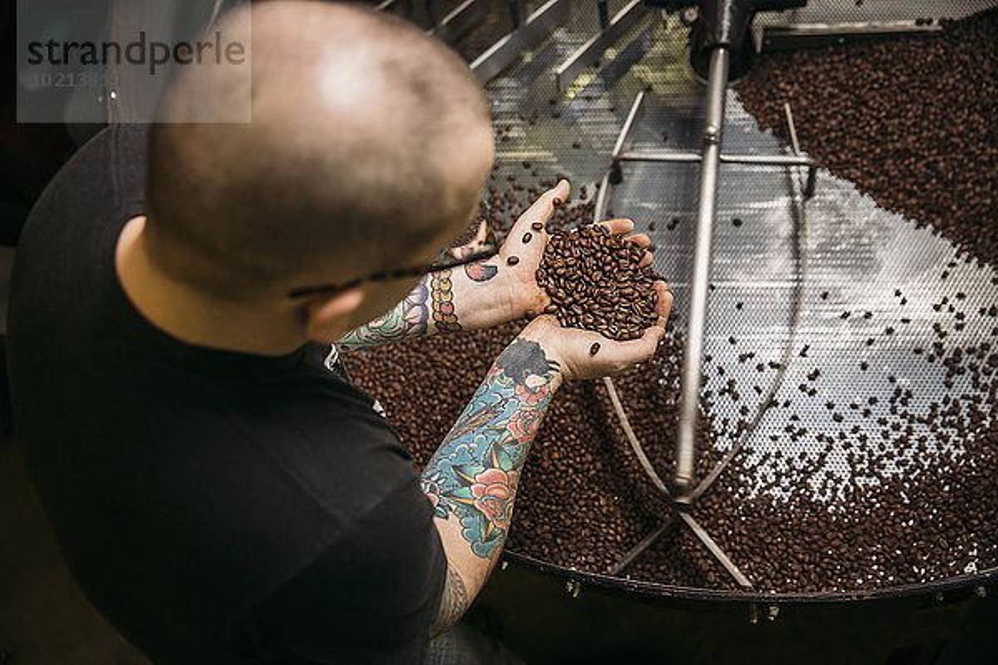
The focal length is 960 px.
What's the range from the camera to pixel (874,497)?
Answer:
1.28 m
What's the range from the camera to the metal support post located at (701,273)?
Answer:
1.17 m
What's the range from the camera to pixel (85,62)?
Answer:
1.49 m
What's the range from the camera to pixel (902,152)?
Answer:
1.41 m
